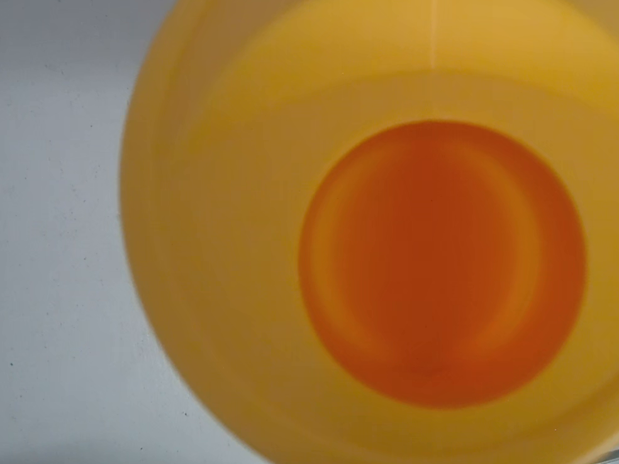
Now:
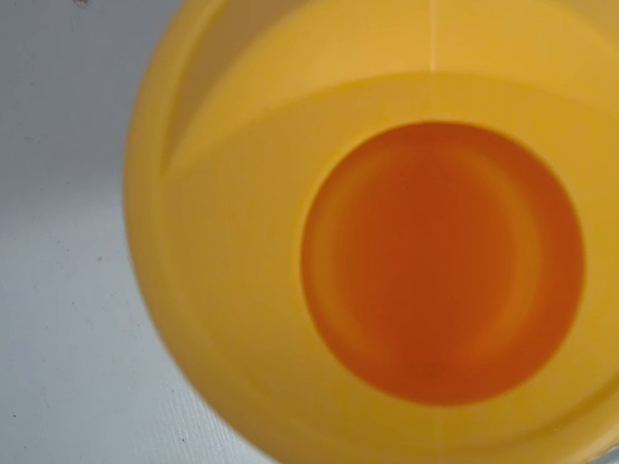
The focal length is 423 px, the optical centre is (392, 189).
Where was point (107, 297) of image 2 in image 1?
[122, 257]
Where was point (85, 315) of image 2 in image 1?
[96, 273]
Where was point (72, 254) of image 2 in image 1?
[89, 205]
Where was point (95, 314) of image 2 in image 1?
[108, 273]
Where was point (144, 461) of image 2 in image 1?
[143, 426]
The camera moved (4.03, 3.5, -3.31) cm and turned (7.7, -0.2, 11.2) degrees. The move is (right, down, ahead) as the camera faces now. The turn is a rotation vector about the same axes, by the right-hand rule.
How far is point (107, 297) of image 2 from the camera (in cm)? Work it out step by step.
In image 1: (122, 257)
Lens distortion: small, but non-square pixels can throw off triangulation
Depth by eye ≈ 27.2 cm
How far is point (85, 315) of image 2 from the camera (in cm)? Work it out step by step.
In image 1: (96, 273)
Lens distortion: small, but non-square pixels can throw off triangulation
Depth by eye ≈ 26.9 cm
